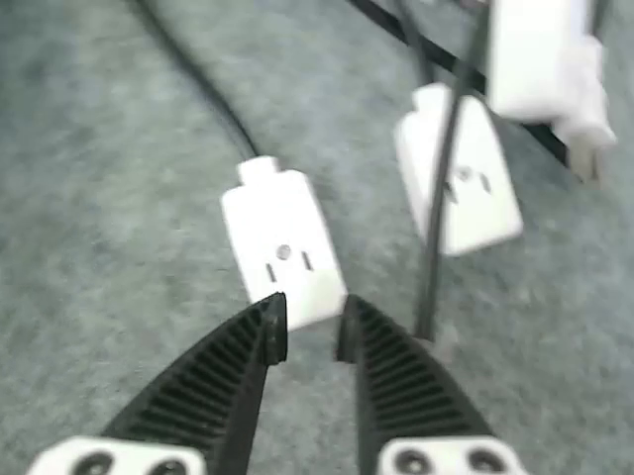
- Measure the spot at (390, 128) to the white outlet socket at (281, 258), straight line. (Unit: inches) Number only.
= 2.5
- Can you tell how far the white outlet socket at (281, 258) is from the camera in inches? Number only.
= 5.9
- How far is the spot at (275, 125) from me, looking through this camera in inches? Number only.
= 6.4
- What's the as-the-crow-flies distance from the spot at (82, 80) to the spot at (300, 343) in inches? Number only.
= 4.7
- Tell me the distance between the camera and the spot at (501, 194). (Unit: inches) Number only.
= 6.0
